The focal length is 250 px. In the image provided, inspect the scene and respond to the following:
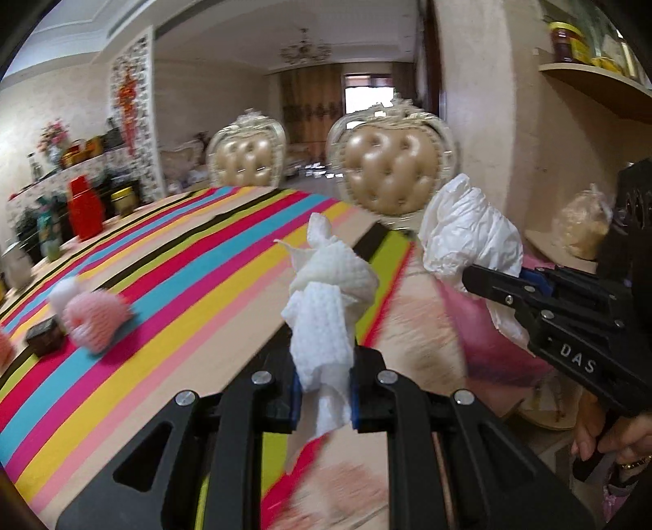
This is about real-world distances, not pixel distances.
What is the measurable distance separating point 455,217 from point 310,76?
5898 millimetres

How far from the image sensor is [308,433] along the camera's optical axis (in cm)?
7.7

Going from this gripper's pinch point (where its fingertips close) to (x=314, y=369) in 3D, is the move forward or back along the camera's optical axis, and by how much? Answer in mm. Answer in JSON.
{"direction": "back", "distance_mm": 53}

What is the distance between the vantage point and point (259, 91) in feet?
14.127

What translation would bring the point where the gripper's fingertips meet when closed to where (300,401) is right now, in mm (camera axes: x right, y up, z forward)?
(-8, -10, -55)

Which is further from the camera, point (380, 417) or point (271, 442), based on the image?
point (271, 442)

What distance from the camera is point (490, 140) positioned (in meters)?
0.485

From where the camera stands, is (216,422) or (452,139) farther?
(452,139)

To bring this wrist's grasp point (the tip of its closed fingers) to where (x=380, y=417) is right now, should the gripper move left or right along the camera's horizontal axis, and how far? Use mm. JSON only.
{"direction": "right", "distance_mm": 17}

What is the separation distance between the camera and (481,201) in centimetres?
14.3

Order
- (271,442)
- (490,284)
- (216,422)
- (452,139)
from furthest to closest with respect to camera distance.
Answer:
1. (452,139)
2. (271,442)
3. (490,284)
4. (216,422)

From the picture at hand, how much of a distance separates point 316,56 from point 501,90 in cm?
375.6

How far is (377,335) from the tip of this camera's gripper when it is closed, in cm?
13.1

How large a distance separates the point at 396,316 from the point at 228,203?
2.042 feet

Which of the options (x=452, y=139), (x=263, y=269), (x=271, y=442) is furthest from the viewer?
(x=452, y=139)

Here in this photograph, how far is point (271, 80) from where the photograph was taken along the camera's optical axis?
4.549m

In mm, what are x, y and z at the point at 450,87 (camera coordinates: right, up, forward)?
(618, 891, 890)

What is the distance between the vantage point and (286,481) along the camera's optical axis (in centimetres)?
12.4

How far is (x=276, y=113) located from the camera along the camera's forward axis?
4946 mm

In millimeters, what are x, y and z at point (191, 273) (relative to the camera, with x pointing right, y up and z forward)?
(-217, -9, 367)

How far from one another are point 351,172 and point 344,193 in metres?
0.100

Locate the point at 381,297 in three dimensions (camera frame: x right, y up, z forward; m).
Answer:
(0.068, -0.035, 0.297)

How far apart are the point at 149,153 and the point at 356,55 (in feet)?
12.897

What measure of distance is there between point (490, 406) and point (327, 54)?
13.964 feet

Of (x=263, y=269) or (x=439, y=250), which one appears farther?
(x=263, y=269)

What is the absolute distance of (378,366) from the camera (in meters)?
0.087

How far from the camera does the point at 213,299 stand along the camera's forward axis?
1.008 feet
